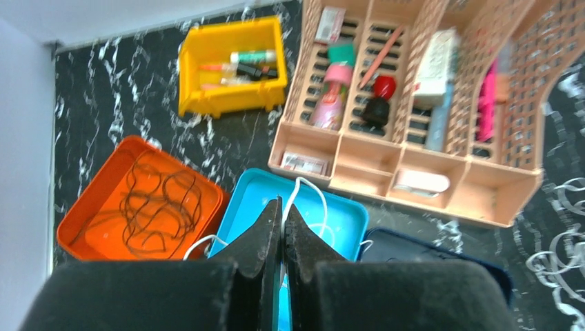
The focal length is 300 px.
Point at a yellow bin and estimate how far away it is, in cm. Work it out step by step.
Position in the image: (218, 39)
Edge pixels: (223, 23), (235, 110)
Size in the image = sqrt((235 - 223)^2 + (110 - 23)^2) = 88 px
Actual size: about 13.3 cm
Distance from the camera = focal length * actual size / size in the image = 300 * 13.3 / 88 = 45.3 cm
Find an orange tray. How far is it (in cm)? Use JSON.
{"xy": [149, 207], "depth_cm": 47.1}
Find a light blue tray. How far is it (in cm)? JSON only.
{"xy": [261, 185], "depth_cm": 46.6}
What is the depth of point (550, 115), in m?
0.461
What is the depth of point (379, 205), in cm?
44.7
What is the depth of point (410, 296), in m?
0.031
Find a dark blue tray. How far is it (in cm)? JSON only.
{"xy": [394, 247], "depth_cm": 42.9}
